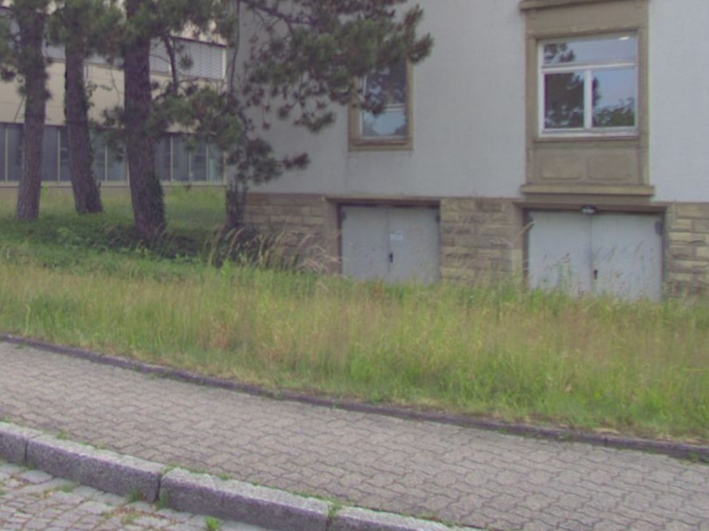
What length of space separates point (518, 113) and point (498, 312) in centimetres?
1179

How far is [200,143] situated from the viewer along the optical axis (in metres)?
13.7

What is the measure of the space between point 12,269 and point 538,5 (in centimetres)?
1178

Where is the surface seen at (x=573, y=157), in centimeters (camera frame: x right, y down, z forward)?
(397, -202, 1873)

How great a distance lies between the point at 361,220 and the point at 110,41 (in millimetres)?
9251

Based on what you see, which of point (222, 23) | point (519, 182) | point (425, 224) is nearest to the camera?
point (222, 23)

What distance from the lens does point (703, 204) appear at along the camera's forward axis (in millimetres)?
17755

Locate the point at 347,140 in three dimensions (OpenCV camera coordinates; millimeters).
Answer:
(-165, -2697, 21079)

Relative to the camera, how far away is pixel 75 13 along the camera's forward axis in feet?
42.2

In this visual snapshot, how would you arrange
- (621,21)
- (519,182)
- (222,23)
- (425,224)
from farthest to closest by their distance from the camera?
1. (425,224)
2. (519,182)
3. (621,21)
4. (222,23)

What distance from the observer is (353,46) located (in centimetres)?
1489

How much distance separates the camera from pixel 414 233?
20.9 meters

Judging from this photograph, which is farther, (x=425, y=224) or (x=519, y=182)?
(x=425, y=224)

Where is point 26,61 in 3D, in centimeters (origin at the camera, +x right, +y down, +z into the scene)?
(-473, -287, 1288)

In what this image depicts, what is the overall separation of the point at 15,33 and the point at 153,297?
21.6ft

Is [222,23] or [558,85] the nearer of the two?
[222,23]

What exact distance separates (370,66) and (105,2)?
13.9 feet

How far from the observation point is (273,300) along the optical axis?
335 inches

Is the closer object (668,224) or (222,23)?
(222,23)

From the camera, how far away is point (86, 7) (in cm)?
1273

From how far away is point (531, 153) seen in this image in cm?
1908

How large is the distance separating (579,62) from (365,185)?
495 centimetres

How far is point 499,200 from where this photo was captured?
19.5 m
